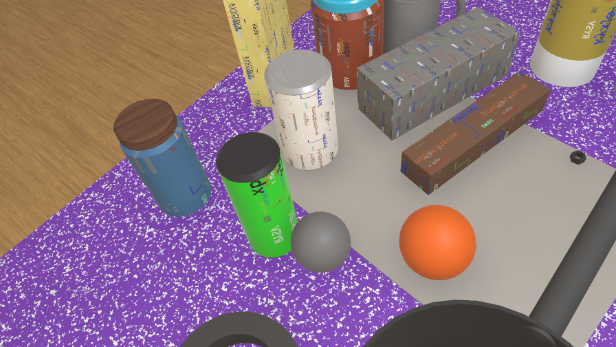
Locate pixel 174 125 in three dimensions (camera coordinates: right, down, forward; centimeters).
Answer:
(-12.3, -4.4, 42.3)

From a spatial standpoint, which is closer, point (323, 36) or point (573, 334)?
point (573, 334)

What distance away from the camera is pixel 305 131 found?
0.465 metres

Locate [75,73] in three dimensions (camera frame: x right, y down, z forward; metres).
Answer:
(-0.892, -0.384, 1.758)

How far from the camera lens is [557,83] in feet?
1.833

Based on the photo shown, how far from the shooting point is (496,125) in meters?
0.485

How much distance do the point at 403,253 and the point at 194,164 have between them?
0.732ft

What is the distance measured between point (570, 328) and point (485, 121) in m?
0.215

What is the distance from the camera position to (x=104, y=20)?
1969 millimetres

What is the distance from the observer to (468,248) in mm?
384

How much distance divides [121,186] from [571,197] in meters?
0.492

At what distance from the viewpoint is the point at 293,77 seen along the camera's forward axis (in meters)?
0.436

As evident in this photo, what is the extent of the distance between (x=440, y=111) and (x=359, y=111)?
96mm

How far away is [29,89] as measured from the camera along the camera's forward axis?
1727 mm

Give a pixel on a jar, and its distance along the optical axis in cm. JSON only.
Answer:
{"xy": [163, 156], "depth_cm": 42.3}

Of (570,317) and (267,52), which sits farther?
(267,52)

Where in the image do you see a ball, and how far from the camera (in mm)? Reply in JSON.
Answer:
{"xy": [320, 242], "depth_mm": 402}

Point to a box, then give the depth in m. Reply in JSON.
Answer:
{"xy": [435, 71], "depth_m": 0.502}

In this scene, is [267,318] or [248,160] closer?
[248,160]

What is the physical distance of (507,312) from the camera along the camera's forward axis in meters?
0.307
